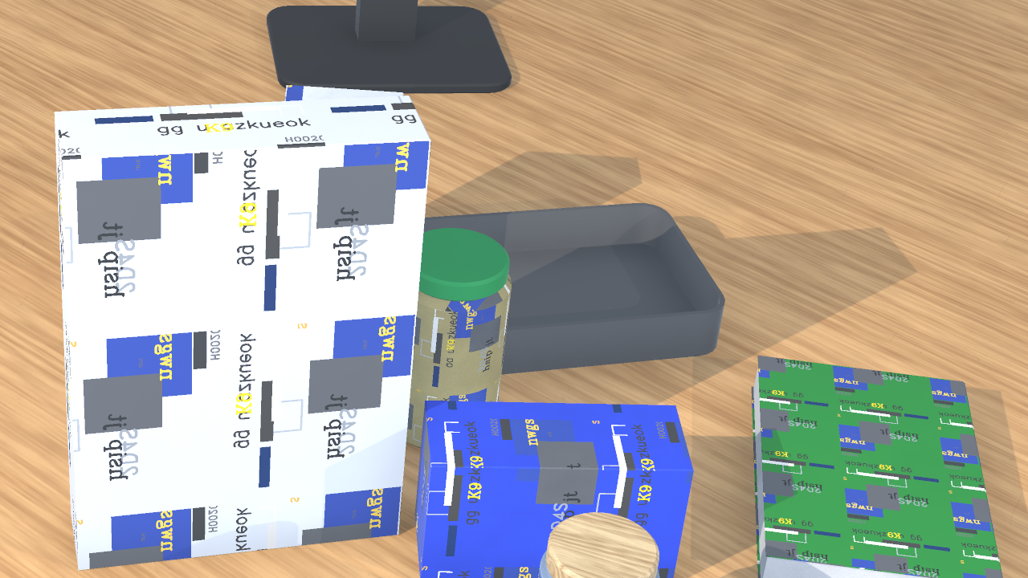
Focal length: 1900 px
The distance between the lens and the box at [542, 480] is 1.17 metres.
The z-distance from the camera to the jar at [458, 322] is 1.26 metres.
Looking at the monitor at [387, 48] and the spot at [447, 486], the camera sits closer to the spot at [447, 486].
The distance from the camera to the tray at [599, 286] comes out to 1.51 metres.
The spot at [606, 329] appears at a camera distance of 1.41 metres.
